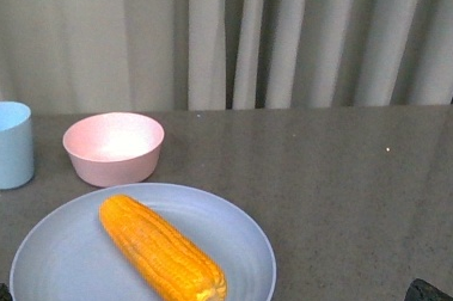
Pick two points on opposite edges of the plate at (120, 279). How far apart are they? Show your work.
Real span ~ 21.9 cm
Opposite edges: (10, 279), (275, 279)
Span in the image = 275 - 10 = 265 px
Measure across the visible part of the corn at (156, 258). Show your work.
Real span ~ 4.7 cm
Opposite edges: (141, 274), (181, 234)
Span in the image = sqrt((181 - 141)**2 + (274 - 234)**2) = 57 px
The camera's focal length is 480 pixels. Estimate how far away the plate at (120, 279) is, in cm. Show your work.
Depth = focal length * real span / span in the image = 480 * 21.9 / 265 = 39.7 cm
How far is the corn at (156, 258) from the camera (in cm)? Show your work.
Depth = focal length * real span / span in the image = 480 * 4.7 / 57 = 39.6 cm
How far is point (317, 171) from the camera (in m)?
0.584
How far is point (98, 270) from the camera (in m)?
0.432
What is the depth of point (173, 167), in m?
0.591
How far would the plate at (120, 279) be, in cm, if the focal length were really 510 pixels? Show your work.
Depth = focal length * real span / span in the image = 510 * 21.9 / 265 = 42.1 cm
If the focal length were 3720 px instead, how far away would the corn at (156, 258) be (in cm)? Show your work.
Depth = focal length * real span / span in the image = 3720 * 4.7 / 57 = 306.7 cm
